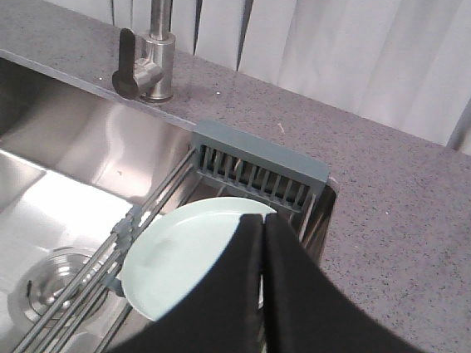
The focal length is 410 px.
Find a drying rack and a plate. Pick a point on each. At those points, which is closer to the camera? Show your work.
Drying rack: at (228, 159), depth ~ 56.6 cm
Plate: at (169, 259), depth ~ 46.6 cm
Depths: 46.6 < 56.6
Answer: plate
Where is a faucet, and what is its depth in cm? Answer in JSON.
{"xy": [144, 78], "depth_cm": 53.3}
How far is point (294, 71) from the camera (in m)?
0.68
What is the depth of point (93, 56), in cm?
64.3
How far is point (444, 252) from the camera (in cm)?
47.6
